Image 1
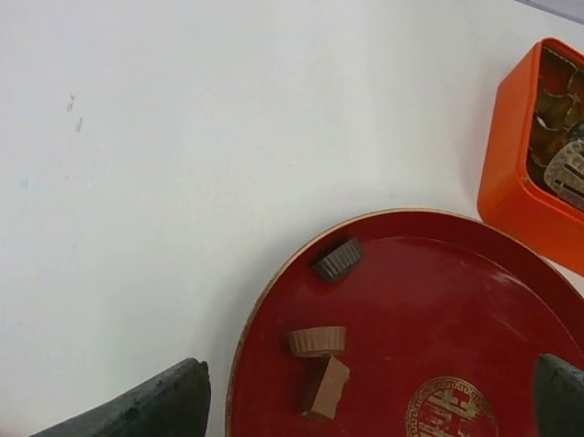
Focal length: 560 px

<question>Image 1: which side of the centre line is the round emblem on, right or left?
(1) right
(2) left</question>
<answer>(1) right</answer>
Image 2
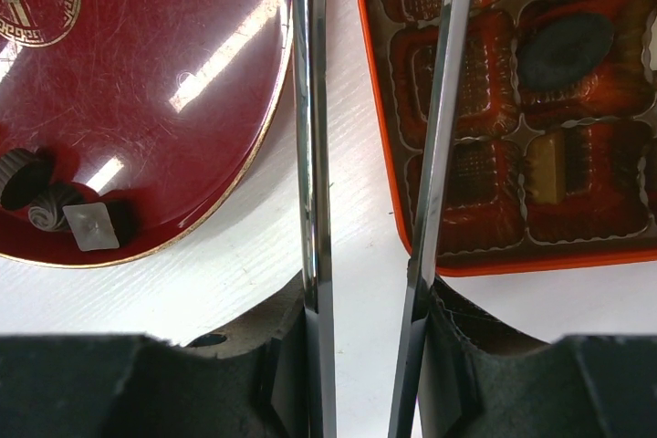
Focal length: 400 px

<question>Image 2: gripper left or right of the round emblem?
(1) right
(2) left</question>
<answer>(1) right</answer>
